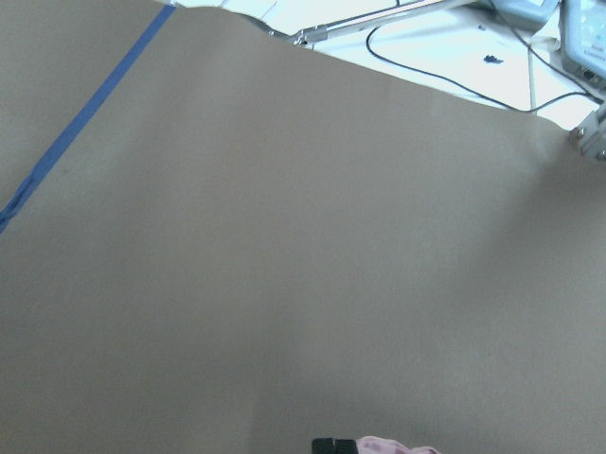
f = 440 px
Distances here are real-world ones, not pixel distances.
Please give distance of the spot at pixel x=320, y=336 from the spot at pixel x=579, y=46. A rough figure will do.
Answer:
25in
From this vantage point, how far off is the spot at pixel x=472, y=124? A rough figure will do.
Answer:
15in
Answer this for the image: the spot at pixel x=579, y=46 closer to the camera than the spot at pixel x=320, y=336?
Answer:
no
If I'm looking through this camera, how far away is the spot at pixel x=17, y=233? A rough figure will do.
Answer:
10in
If I drew a straight line from the spot at pixel x=17, y=233 to the spot at pixel x=383, y=350, how long would it be? A rough figure will do.
Answer:
9in
Depth reading at the spot at pixel x=512, y=425? A rough figure will do.
Answer:
9in
